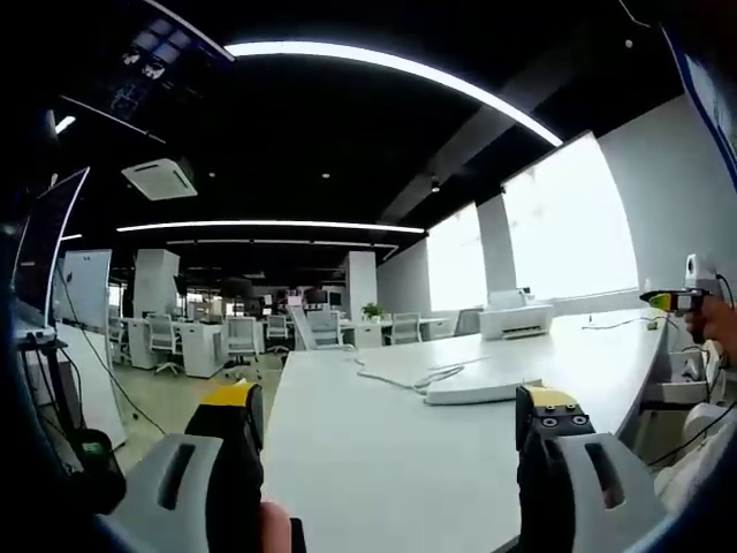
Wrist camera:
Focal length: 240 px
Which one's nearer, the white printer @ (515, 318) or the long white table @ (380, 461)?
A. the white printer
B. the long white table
B
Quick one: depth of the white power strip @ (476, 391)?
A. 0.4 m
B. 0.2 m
A
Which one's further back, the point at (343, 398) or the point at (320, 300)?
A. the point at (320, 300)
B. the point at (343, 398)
A
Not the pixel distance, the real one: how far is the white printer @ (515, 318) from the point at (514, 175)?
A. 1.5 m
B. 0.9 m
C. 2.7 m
C
